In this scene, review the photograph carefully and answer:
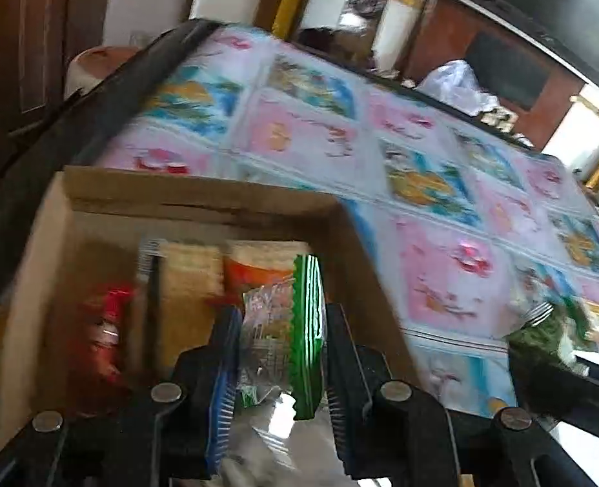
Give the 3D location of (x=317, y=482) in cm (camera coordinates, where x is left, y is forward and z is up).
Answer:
(-0.8, 14.0, -9.7)

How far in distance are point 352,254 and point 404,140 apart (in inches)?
11.28

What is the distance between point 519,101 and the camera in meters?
1.70

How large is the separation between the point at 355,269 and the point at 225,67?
31.9 centimetres

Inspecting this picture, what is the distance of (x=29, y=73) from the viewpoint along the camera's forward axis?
1043 mm

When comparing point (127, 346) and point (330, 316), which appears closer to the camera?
point (330, 316)

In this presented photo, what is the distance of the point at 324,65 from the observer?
58.9 centimetres

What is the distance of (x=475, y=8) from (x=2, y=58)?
176.0cm

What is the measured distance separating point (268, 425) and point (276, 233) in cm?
16.0

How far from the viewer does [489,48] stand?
1.51 m

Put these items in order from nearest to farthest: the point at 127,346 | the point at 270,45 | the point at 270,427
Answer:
1. the point at 270,427
2. the point at 127,346
3. the point at 270,45

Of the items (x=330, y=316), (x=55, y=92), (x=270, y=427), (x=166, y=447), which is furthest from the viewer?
(x=55, y=92)

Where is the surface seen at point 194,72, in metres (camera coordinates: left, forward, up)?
(0.120, 0.413, 0.194)

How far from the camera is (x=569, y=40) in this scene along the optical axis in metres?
1.34

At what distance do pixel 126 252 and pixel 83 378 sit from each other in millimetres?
97

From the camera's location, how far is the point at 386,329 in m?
0.24

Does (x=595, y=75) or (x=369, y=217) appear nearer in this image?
(x=369, y=217)

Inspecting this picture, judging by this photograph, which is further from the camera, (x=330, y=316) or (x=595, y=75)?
(x=595, y=75)

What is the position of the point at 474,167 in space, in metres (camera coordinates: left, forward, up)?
(-0.255, 0.530, 0.106)

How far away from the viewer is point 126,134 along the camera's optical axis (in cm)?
31.4

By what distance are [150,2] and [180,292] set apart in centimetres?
159.2

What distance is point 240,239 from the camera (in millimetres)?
272

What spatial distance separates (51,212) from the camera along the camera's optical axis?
0.665 feet
